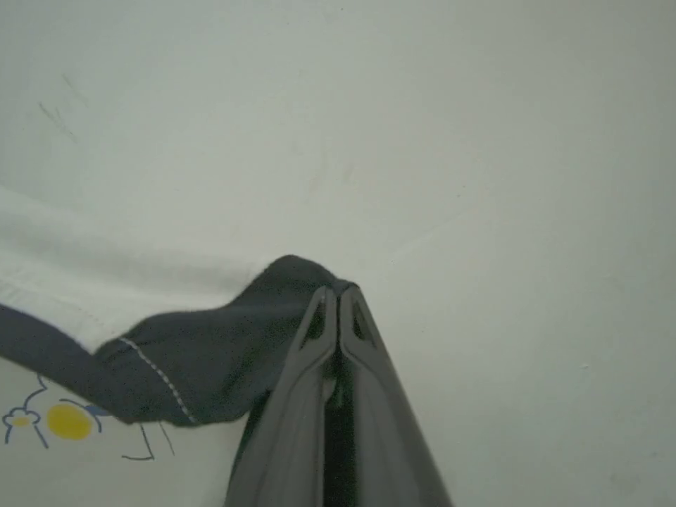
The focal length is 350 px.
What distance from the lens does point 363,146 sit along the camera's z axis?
0.212 meters

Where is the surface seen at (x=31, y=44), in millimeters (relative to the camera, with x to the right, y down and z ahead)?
(-191, -130, 207)

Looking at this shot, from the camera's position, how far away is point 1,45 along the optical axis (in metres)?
0.206

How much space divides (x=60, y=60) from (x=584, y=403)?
15.17 inches

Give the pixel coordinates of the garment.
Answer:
[74,275]

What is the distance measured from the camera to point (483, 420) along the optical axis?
20.8cm

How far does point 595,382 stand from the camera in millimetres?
206

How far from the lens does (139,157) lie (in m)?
0.209

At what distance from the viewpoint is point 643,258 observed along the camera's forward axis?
0.201 metres

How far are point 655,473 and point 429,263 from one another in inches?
7.66

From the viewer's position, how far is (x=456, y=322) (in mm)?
209

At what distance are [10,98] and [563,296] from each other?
1.179 feet

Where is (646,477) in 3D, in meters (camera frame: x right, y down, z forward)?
(0.193, 0.140, 0.205)

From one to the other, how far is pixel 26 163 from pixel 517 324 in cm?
31.3

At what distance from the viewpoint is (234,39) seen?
205mm
